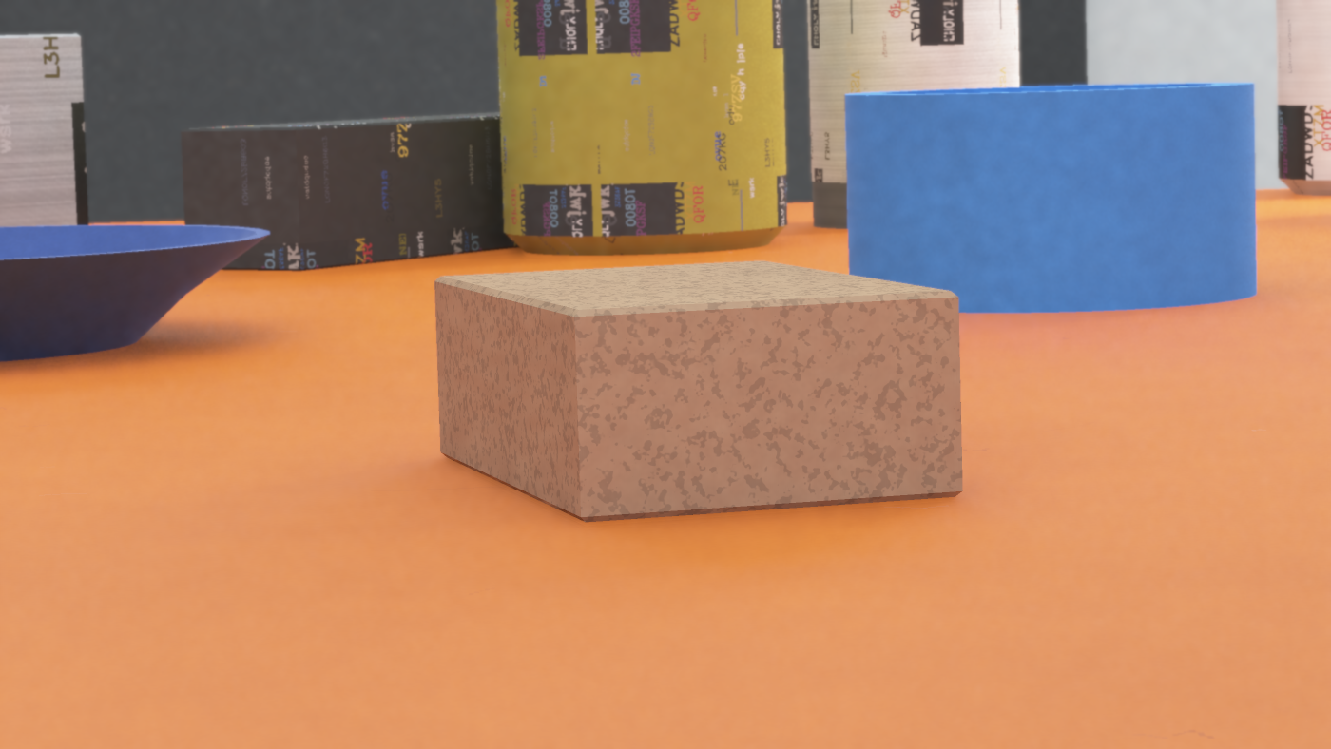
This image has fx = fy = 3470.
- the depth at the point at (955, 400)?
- 45.3 cm
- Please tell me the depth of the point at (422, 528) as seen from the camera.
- 44.0 cm
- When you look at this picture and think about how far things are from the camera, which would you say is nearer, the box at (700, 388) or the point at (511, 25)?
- the box at (700, 388)
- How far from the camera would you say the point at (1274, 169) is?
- 335.1 cm
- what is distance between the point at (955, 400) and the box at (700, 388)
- 3.5 cm
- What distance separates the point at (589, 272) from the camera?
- 51.2 cm
